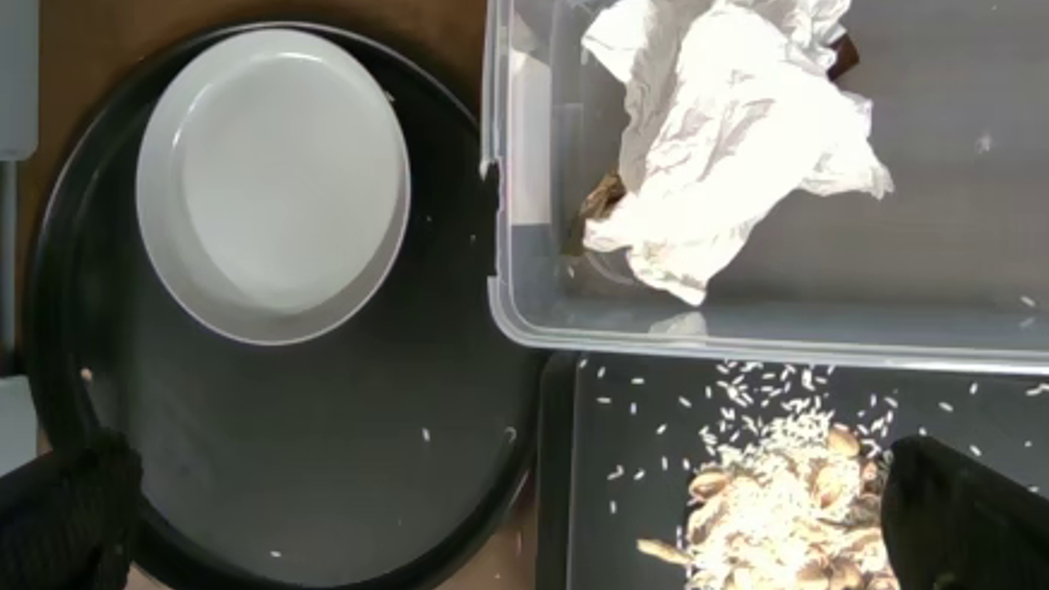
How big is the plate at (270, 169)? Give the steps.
Actual size ≈ 18.9 cm
Edge pixels: (273, 29), (273, 344)
Size in the image = 344 - 29 = 315 px
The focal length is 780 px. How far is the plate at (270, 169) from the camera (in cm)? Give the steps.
Distance from the camera = focal length × actual size / size in the image = 780 × 18.9 / 315 = 46.8 cm
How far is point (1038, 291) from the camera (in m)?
0.36
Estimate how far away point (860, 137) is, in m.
0.36
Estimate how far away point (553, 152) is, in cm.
40.0
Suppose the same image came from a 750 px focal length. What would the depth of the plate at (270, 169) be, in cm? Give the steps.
Distance from the camera = focal length × actual size / size in the image = 750 × 18.9 / 315 = 45.0 cm
